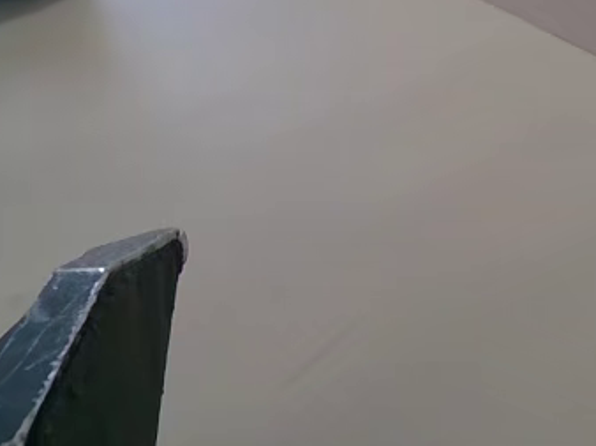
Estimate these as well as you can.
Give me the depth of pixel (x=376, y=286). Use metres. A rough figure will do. Pixel (x=376, y=286) sits 0.24 metres from the camera.
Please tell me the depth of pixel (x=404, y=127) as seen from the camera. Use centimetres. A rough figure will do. Measured from the camera, pixel (x=404, y=127) is 30 centimetres away.
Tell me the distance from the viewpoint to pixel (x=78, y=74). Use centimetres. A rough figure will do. Along the camera's viewing axis, pixel (x=78, y=74) is 36 centimetres out.
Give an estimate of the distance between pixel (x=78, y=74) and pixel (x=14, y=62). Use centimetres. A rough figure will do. The segment joining pixel (x=78, y=74) and pixel (x=14, y=62) has a length of 4 centimetres.
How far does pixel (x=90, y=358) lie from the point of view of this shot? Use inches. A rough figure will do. Pixel (x=90, y=358) sits 3 inches from the camera.
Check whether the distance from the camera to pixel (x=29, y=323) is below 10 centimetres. Yes.
